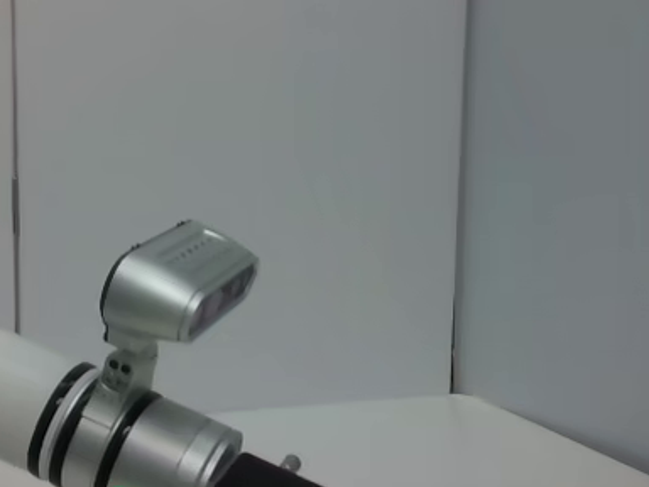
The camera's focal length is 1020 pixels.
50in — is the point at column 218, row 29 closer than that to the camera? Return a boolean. True
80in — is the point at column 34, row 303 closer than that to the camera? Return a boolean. True
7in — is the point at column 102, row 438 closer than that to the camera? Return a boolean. False
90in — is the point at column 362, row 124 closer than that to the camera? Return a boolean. True
